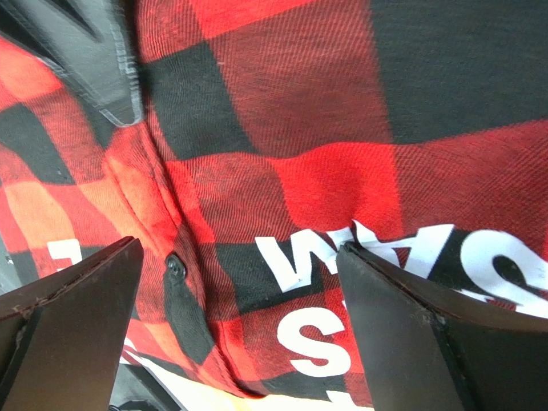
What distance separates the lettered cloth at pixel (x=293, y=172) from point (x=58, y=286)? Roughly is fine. 8 cm
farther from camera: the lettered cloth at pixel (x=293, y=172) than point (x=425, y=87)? yep
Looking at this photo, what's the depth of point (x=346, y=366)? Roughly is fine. 16 cm
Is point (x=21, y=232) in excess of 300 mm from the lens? nope
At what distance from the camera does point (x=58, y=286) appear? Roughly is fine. 9 cm
